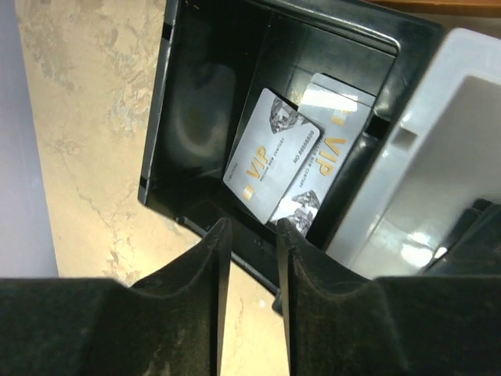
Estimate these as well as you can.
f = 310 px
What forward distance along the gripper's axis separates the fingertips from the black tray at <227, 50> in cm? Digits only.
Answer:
9.9
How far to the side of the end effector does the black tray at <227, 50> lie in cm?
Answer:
left by 1.6
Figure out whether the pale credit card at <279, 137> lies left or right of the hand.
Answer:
right
